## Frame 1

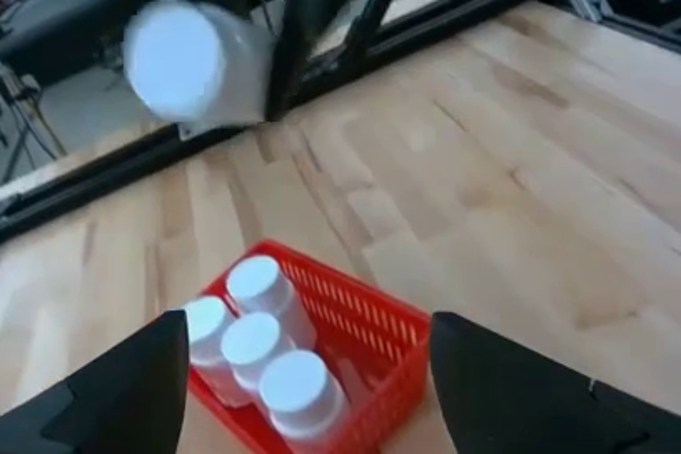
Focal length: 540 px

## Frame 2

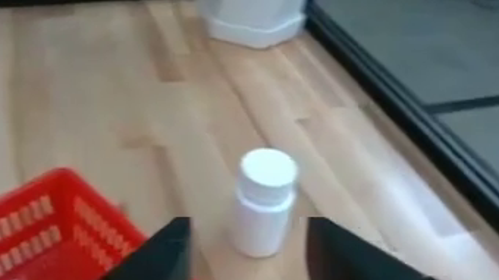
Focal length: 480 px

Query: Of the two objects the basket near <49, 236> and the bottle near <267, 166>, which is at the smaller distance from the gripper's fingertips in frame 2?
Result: The bottle
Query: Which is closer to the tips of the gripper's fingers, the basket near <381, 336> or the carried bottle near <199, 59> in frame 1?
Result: The carried bottle
